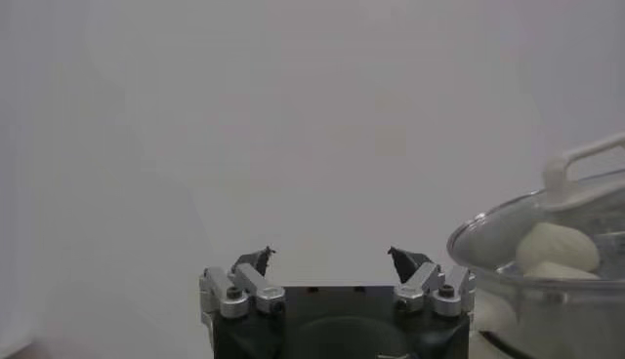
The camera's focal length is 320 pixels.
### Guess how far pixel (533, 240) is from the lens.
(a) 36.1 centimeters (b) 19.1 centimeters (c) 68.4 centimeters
a

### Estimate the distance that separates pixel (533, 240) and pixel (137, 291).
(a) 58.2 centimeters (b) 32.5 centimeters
a

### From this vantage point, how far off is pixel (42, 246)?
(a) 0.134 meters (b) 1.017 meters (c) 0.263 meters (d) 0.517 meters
d

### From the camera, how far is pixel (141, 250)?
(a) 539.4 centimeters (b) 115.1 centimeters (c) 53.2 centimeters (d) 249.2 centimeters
c

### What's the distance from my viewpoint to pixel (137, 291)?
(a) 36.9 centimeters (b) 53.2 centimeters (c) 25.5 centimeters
b

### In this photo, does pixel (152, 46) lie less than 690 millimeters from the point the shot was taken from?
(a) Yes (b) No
a

